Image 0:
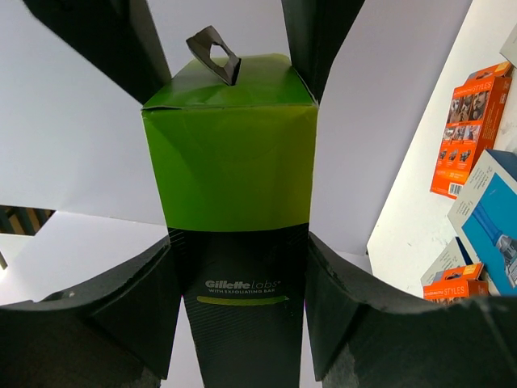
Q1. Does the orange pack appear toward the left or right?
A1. right

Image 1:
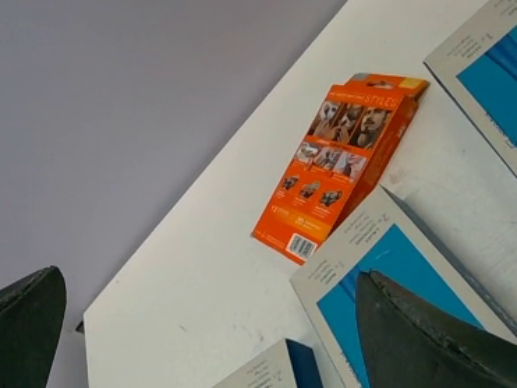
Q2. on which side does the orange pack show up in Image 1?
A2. right

